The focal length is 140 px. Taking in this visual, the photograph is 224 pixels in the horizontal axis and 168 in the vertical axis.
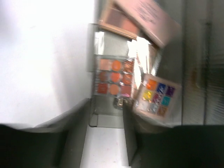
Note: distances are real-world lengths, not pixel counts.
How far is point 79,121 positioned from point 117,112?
181 mm

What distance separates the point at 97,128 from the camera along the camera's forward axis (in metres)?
0.267

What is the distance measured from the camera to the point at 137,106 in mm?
239

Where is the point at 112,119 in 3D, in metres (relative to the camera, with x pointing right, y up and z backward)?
(0.000, -0.065, -0.265)

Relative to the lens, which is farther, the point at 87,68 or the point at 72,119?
the point at 87,68

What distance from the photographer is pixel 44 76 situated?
0.822ft

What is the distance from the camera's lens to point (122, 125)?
80 mm

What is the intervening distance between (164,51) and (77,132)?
225 millimetres

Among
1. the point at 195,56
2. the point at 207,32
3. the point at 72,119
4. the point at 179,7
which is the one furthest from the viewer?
the point at 179,7

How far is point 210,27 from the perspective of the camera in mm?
136

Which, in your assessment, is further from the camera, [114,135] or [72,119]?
[114,135]

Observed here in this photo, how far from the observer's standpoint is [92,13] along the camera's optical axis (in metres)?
0.237

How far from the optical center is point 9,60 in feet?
0.803

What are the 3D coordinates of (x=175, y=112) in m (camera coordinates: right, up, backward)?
(0.117, -0.049, -0.253)

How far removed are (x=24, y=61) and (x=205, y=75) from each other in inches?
11.01

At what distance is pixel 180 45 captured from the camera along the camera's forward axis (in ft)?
0.800

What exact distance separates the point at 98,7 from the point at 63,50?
3.78 inches
